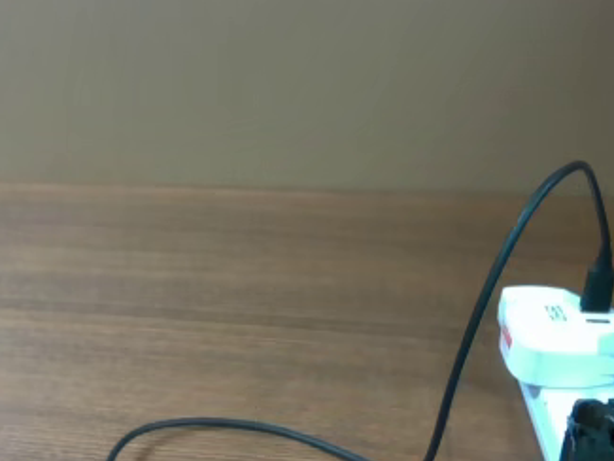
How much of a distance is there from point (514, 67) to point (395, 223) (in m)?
0.186

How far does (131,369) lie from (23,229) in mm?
244

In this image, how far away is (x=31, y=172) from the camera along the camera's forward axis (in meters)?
0.653

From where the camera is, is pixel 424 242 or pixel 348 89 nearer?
pixel 424 242

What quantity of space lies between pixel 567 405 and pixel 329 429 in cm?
12.6

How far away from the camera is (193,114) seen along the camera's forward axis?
0.615 m

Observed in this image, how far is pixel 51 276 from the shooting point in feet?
1.596

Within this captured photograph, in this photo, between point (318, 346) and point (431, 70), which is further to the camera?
point (431, 70)

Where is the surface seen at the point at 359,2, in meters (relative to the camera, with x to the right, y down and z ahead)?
(0.048, -0.210, 0.559)

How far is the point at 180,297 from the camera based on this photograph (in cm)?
46.1

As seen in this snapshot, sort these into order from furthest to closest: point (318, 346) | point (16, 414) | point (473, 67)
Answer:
point (473, 67) > point (318, 346) > point (16, 414)

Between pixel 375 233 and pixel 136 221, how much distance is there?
223 mm

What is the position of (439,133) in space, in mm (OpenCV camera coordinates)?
(130, -97, 615)

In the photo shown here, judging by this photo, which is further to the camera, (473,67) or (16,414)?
(473,67)

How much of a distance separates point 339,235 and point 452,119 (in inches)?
6.65

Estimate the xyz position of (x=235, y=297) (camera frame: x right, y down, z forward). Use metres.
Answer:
(-0.055, 0.050, 0.463)

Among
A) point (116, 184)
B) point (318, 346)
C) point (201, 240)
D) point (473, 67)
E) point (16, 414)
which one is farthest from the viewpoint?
point (116, 184)

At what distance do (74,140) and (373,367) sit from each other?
1.364 ft

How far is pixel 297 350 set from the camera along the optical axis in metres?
0.409

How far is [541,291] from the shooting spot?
371 mm

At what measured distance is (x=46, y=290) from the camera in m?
0.466

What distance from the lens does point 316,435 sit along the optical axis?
1.129 feet

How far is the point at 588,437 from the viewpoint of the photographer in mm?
92
